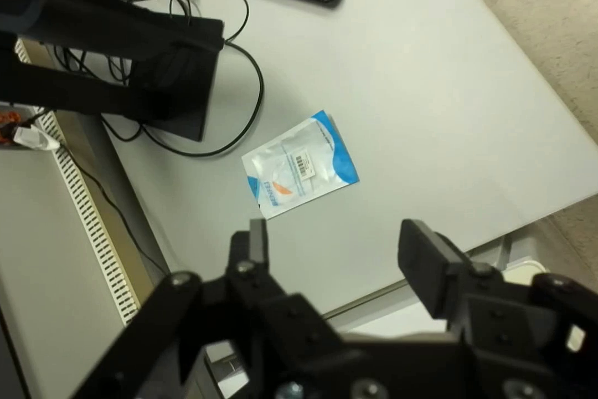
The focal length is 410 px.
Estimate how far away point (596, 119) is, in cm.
112.4
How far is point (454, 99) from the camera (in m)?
0.614
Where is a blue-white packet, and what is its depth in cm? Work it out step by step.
Pixel: (298, 167)
Endpoints: (282, 133), (312, 199)
Span in the image = sqrt((312 - 282)^2 + (199 - 133)^2) = 72 px
True span: about 13.8 cm
Depth = focal length * true span / span in the image = 410 * 13.8 / 72 = 78.6 cm
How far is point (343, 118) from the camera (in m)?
0.715
